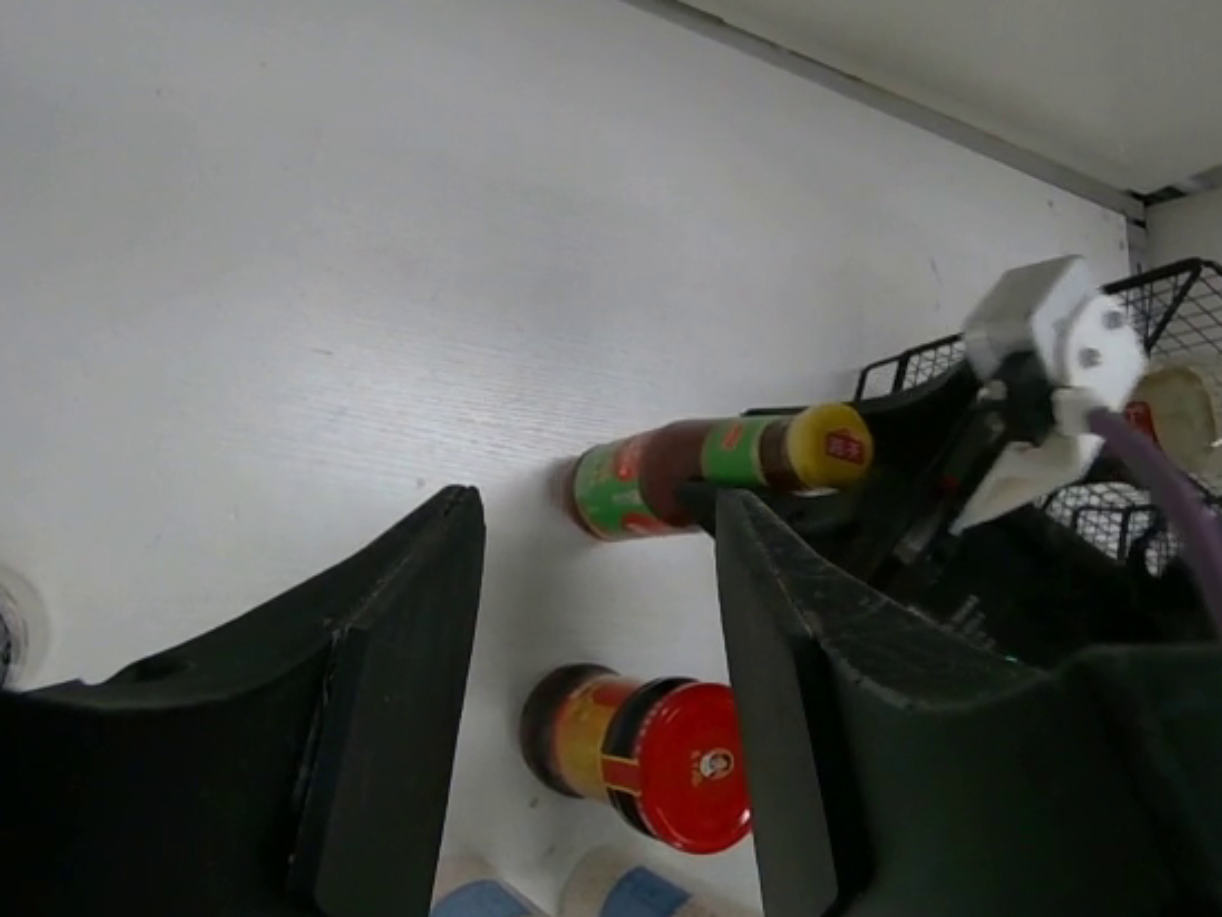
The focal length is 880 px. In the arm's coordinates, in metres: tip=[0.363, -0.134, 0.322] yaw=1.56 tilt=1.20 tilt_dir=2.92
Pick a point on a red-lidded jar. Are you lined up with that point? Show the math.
Red-lidded jar: pixel (650, 748)
Spot straight below the gripper: (303, 591)
Offset right in the image: about 0.113 m
Offset up in the image: about -0.063 m
Image right, in the arm's axes = (cos(yaw), sin(yaw)) = (cos(1.56), sin(1.56)) = (0.011, 1.000)
Image up, in the arm's axes = (-sin(yaw), cos(yaw)) = (-1.000, 0.011)
Move = offset right * image right + offset up * image up = 0.113 * (0.011, 1.000) + (-0.063) * (-1.000, 0.011) = (0.064, 0.112) m
Target = tip + move = (0.363, -0.134) + (0.064, 0.112) = (0.427, -0.022) m
Length of the move = sqrt(0.064^2 + 0.112^2) = 0.129 m
Lined up (within 0.02 m)? 0.129 >= 0.02, so no
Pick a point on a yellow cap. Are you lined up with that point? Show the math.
Yellow cap: pixel (828, 440)
Spot straight below the gripper: (303, 591)
Offset right in the image: about 0.147 m
Offset up in the image: about 0.049 m
Image right, in the arm's axes = (cos(yaw), sin(yaw)) = (cos(1.56), sin(1.56)) = (0.011, 1.000)
Image up, in the arm's axes = (-sin(yaw), cos(yaw)) = (-1.000, 0.011)
Move = offset right * image right + offset up * image up = 0.147 * (0.011, 1.000) + 0.049 * (-1.000, 0.011) = (-0.047, 0.148) m
Target = tip + move = (0.363, -0.134) + (-0.047, 0.148) = (0.316, 0.014) m
Length of the move = sqrt((-0.047)^2 + 0.148^2) = 0.155 m
Lined up (within 0.02 m)? 0.155 >= 0.02, so no
